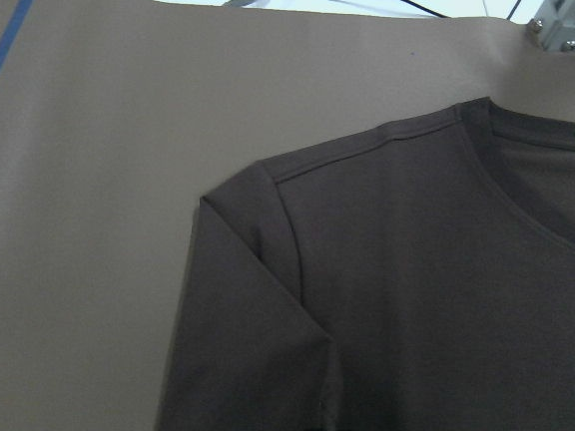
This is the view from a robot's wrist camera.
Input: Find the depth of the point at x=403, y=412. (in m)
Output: The camera is 0.210m from the point at x=403, y=412.
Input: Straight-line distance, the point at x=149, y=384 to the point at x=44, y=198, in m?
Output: It comes to 0.119m.
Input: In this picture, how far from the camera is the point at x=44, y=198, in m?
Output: The camera is 0.256m from the point at x=44, y=198.
